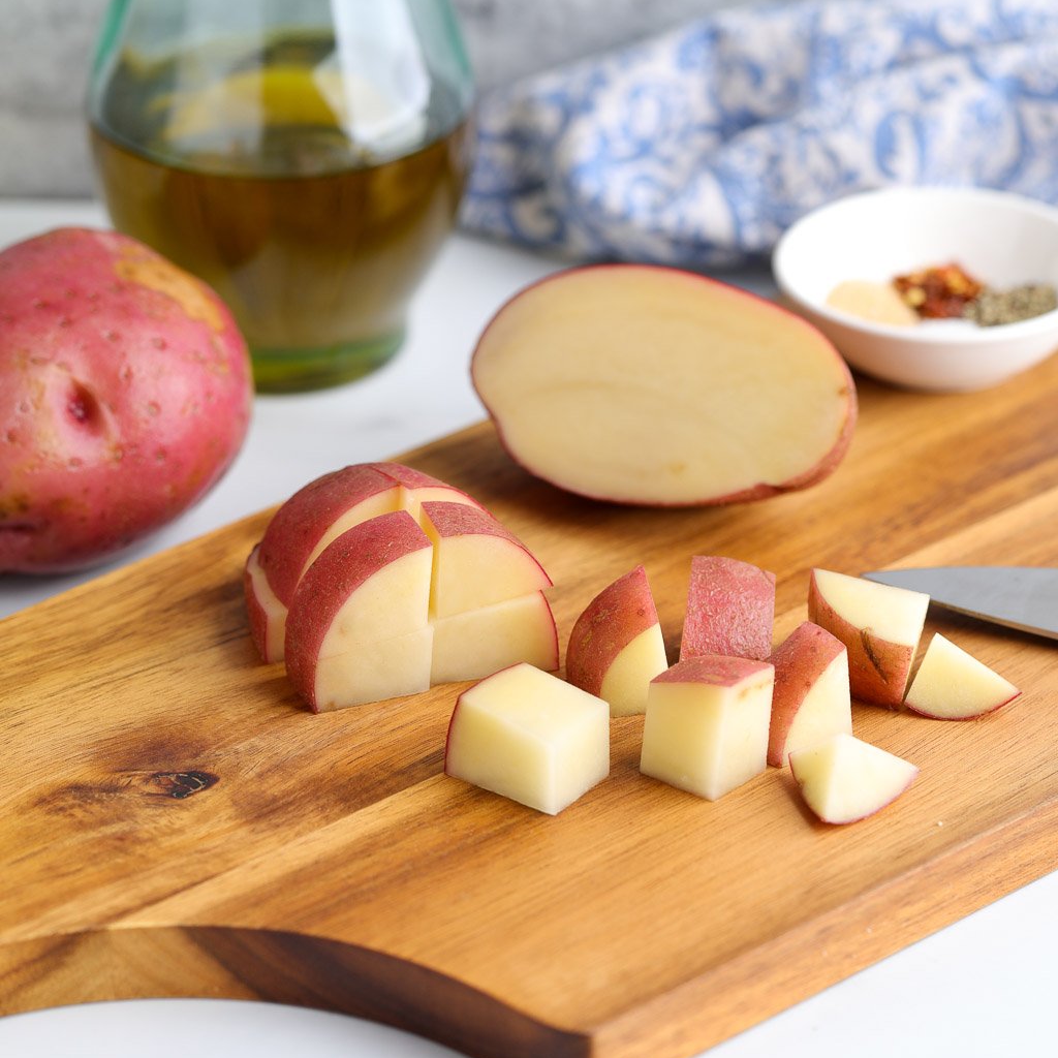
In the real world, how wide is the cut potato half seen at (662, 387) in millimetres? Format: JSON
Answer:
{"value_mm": 52}
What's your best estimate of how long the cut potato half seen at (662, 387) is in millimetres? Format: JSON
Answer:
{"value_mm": 85}
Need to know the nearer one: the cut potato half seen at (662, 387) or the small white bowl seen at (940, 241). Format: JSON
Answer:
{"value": "cut potato half"}
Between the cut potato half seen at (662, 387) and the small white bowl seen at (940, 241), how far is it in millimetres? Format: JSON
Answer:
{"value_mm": 123}
